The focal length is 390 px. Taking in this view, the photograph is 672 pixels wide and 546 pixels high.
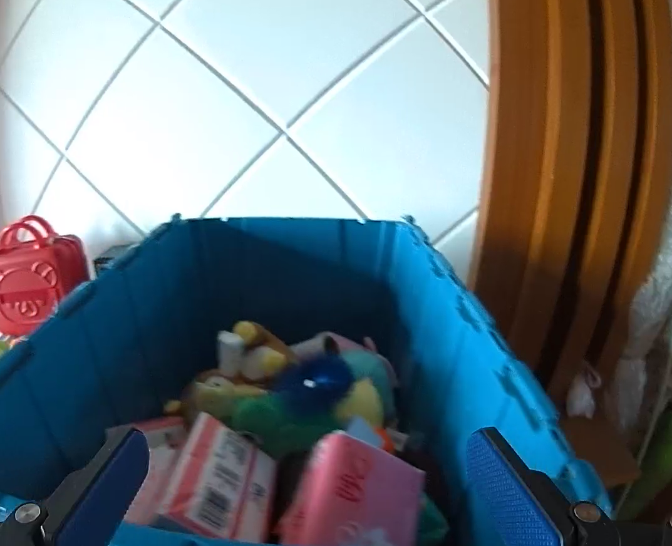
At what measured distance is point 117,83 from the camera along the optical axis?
75.3 cm

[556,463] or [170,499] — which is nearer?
[556,463]

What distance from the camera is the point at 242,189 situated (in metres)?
0.861

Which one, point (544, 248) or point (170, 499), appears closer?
point (170, 499)

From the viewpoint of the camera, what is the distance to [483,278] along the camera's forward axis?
0.816 m

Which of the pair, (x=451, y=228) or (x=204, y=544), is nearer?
(x=204, y=544)

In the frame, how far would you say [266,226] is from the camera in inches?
25.27

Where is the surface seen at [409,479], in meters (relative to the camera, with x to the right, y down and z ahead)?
(0.058, 0.155, 0.260)

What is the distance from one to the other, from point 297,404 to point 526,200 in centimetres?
67.2

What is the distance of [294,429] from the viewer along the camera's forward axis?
12.68 inches

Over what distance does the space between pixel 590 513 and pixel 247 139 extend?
2.874 feet

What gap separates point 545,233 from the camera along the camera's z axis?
730 mm

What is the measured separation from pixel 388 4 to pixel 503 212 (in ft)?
1.707

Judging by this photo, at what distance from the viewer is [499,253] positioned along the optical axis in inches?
31.23

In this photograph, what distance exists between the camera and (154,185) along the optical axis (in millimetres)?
853

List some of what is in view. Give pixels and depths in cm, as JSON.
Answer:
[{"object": "pink tissue pack", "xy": [354, 497], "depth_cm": 22.7}]

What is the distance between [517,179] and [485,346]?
57.2 cm

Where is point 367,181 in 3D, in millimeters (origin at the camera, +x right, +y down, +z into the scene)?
(72, -207, 854)
